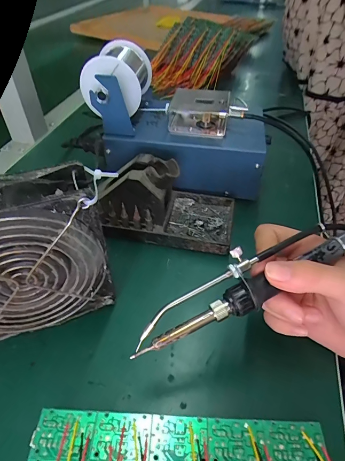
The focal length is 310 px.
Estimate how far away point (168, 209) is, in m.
0.291
